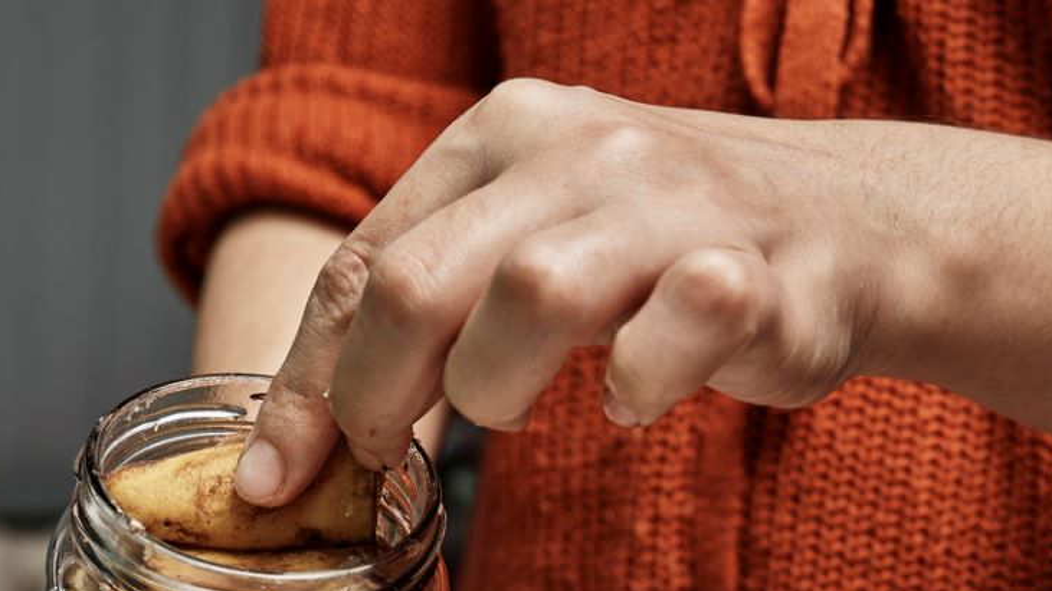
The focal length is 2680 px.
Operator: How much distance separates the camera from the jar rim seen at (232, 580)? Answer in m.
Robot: 0.520 metres.
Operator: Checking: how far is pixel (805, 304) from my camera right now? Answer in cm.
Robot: 52.1 centimetres.
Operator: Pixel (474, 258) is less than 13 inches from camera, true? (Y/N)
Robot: N.
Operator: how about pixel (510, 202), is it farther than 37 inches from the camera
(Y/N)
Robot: N.
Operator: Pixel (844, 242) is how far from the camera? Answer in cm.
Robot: 53.3 centimetres.
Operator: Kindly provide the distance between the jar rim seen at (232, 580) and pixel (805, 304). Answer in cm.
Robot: 12.4 centimetres.
